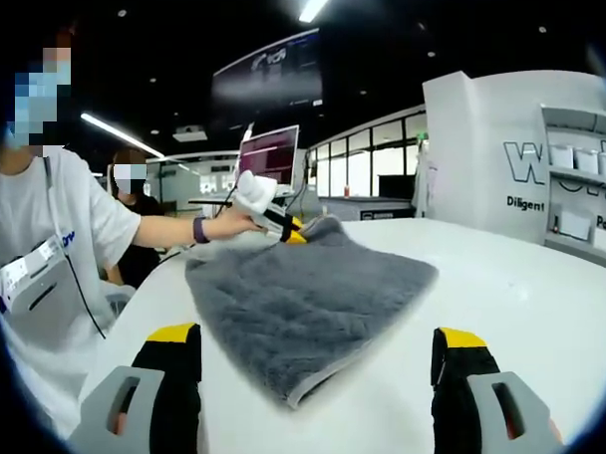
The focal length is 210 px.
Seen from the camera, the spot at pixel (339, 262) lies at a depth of 365 millimetres.
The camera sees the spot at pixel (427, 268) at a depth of 323 millimetres.
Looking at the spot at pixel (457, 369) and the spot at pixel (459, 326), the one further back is the spot at pixel (459, 326).
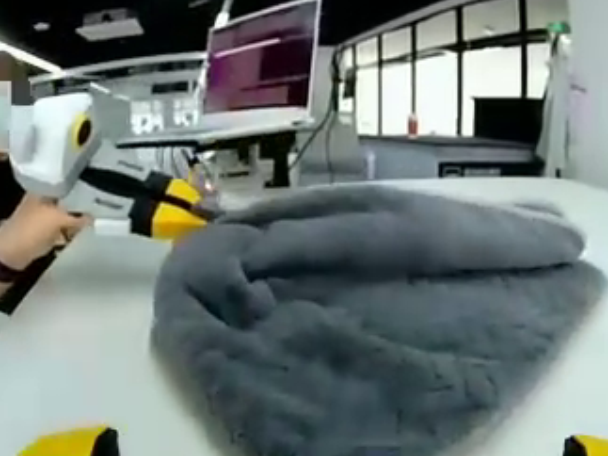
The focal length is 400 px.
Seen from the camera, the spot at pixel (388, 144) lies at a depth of 2645 millimetres.
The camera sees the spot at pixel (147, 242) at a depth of 465 millimetres.
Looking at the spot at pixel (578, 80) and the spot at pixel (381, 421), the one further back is the spot at pixel (578, 80).
